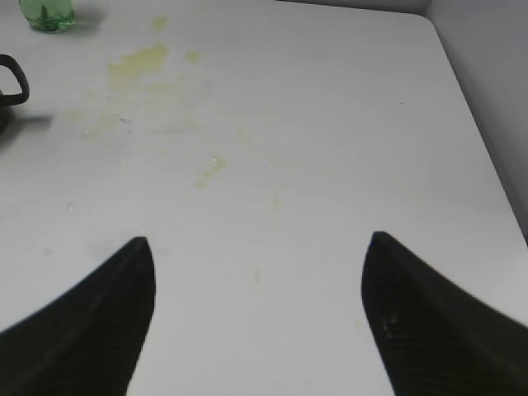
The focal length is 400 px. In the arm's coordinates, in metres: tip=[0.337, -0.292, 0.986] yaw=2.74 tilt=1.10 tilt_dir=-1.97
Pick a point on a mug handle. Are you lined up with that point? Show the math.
Mug handle: pixel (6, 61)
Going straight down, the gripper lands: below the image
Gap right in the image ≈ -0.232 m
Gap up in the image ≈ 0.272 m
Image right, in the arm's axes = (cos(yaw), sin(yaw)) = (cos(2.74), sin(2.74)) = (-0.920, 0.391)
Image up, in the arm's axes = (-sin(yaw), cos(yaw)) = (-0.391, -0.920)
Move = gap right * image right + gap up * image up = -0.232 * (-0.920, 0.391) + 0.272 * (-0.391, -0.920) = (0.107, -0.341) m
Target = tip + move = (0.337, -0.292) + (0.107, -0.341) = (0.444, -0.633) m
Length of the move = sqrt(0.107^2 + (-0.341)^2) = 0.357 m
Lined up (within 0.02 m)? 0.357 >= 0.02, so no
